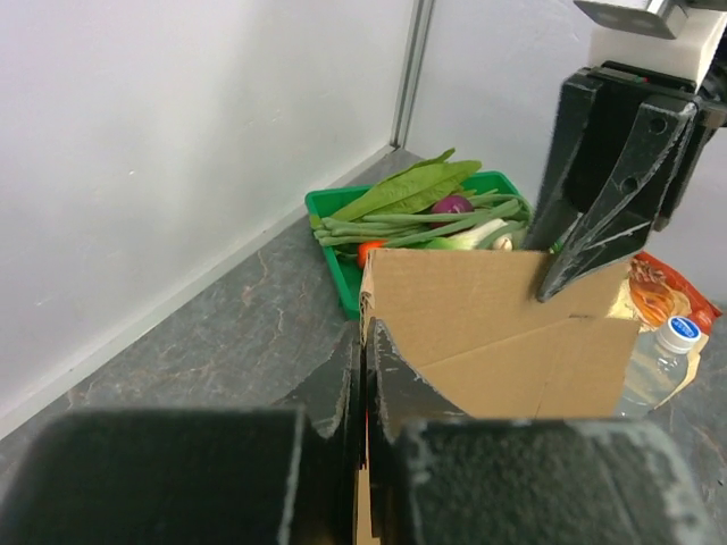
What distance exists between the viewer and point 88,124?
1.371 ft

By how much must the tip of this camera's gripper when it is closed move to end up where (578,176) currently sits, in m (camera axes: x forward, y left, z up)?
(0.111, -0.125, 0.076)

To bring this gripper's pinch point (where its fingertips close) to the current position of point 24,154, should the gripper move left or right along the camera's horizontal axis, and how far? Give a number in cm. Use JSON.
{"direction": "left", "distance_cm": 30.0}

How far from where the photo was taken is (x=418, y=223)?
68.7 cm

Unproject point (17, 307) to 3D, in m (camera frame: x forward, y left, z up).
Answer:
(0.445, 0.356, -0.034)

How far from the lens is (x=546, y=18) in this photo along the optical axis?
0.699 m

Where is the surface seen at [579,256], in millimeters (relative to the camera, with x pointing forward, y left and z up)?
(261, -123, 10)

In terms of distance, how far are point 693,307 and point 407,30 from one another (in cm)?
67.2

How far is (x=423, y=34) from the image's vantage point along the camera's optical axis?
0.815 m

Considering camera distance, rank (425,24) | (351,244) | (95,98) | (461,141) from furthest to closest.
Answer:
(461,141)
(425,24)
(351,244)
(95,98)

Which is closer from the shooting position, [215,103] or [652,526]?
[652,526]

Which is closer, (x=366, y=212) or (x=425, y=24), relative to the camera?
(x=366, y=212)

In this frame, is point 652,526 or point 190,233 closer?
point 652,526

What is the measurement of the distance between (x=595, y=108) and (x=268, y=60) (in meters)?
0.456

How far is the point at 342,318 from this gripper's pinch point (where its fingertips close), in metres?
0.483

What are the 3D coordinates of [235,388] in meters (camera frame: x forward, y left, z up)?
(0.538, 0.163, -0.140)

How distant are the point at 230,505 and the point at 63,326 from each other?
1.910ft

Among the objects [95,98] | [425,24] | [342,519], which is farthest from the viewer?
[425,24]

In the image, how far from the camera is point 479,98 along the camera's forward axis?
2.741 ft

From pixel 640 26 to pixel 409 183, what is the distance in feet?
1.620

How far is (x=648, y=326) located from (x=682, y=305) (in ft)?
0.292

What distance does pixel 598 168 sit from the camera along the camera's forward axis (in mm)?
253

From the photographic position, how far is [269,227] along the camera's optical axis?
0.735m

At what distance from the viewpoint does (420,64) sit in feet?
2.812

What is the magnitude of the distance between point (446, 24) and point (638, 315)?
0.586 meters

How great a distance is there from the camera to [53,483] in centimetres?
3.0

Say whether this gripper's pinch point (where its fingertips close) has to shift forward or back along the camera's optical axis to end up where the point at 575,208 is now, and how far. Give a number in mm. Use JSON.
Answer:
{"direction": "forward", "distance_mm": 121}
